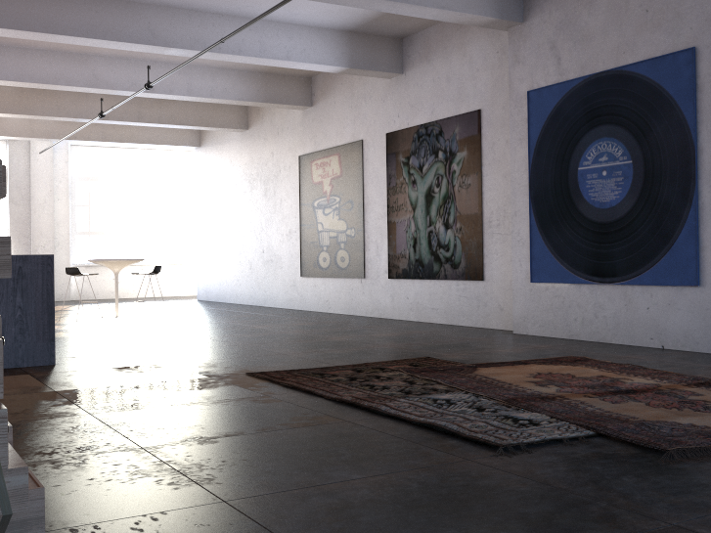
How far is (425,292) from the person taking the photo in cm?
1174

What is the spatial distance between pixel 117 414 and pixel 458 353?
11.8 feet

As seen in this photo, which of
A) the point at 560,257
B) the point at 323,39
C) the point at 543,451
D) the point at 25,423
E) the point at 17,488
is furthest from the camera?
the point at 323,39

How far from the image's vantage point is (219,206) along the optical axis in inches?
737

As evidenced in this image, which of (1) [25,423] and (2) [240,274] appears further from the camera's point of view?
(2) [240,274]

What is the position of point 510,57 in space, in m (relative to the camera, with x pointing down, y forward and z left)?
(-2.38, 9.73, -1.75)

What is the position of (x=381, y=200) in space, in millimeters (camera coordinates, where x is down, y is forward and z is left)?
(-965, 12730, -391)

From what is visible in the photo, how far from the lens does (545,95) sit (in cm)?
920

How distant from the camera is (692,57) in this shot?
7493 millimetres

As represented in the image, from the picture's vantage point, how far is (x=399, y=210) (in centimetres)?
1229

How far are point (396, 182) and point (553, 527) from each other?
980 cm

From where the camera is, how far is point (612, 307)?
8415 millimetres

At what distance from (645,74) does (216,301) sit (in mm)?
12674

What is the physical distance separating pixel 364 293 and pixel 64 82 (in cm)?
537

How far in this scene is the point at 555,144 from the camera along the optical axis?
29.8 ft

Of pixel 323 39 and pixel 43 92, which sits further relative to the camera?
pixel 43 92

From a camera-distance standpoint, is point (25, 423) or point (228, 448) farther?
point (25, 423)

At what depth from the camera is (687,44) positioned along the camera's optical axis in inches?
298

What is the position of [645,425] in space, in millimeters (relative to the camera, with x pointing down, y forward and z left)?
(778, 4174, -1419)

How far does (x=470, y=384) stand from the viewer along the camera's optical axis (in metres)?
5.73

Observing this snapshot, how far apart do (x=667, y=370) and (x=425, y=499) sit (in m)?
3.87

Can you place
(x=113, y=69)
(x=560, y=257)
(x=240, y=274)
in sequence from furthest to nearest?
(x=240, y=274), (x=113, y=69), (x=560, y=257)

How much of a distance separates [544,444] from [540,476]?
596 mm
